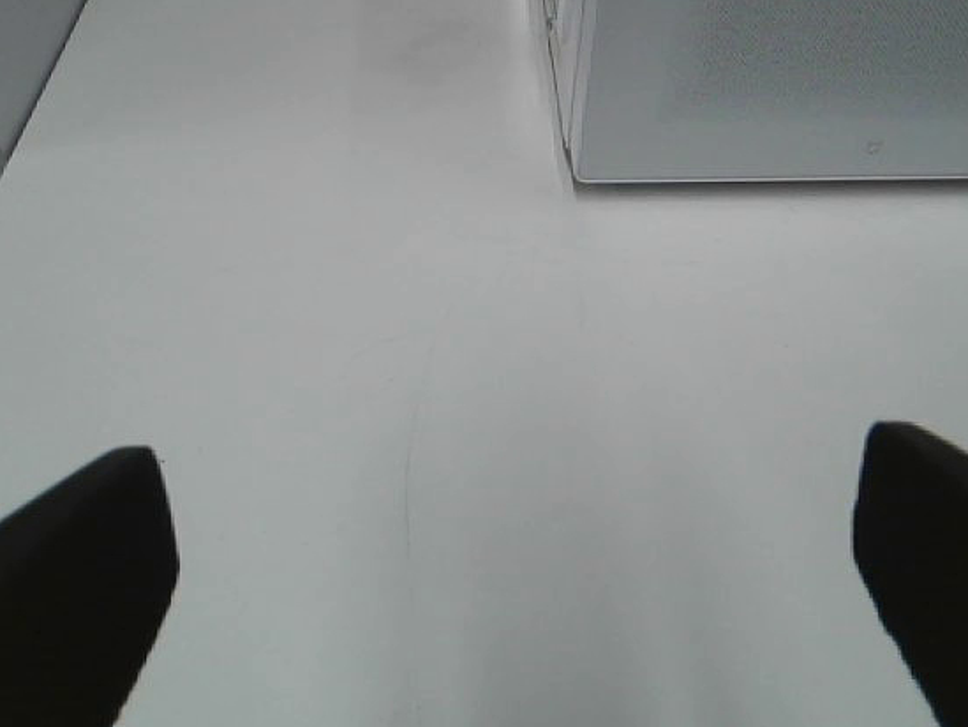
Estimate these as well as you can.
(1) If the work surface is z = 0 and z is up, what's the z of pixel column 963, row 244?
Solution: 0.0 cm
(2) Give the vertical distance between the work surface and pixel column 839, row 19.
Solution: 12.1 cm
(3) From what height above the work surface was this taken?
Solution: 35.8 cm
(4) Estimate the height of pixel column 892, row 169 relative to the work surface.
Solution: 1.9 cm
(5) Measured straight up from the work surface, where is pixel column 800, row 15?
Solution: 12.4 cm
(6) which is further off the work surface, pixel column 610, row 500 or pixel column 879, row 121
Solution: pixel column 879, row 121
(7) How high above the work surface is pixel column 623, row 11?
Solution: 13.1 cm
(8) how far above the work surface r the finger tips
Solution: 24.7 cm
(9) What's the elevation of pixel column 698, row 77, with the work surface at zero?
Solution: 8.8 cm
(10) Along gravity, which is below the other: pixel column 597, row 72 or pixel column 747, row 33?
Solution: pixel column 597, row 72
